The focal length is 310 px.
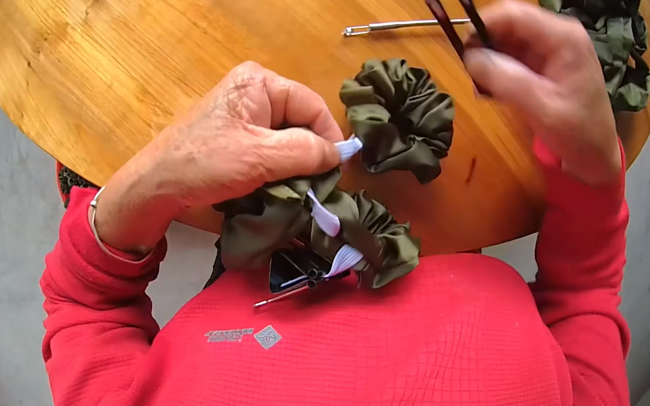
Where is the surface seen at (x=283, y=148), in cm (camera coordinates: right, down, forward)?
(-1.9, -2.5, 14.0)

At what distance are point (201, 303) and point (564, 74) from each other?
26.3cm

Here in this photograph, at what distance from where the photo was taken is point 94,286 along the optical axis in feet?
0.577

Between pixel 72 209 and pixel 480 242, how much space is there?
13.15 inches

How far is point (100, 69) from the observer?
0.183 metres

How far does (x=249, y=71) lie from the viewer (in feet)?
0.461

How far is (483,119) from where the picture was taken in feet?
0.769

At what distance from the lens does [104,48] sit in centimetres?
17.9

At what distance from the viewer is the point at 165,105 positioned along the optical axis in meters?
0.199

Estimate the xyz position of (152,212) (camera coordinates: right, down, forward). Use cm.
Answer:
(-9.5, 0.7, 15.3)

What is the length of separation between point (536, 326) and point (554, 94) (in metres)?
0.161

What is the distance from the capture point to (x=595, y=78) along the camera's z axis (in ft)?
0.338

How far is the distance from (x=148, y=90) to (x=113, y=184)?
8.6 cm

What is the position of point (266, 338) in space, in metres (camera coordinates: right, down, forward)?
(-0.034, 0.080, 0.168)

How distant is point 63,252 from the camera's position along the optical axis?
0.168 meters

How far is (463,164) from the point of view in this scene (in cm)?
23.9
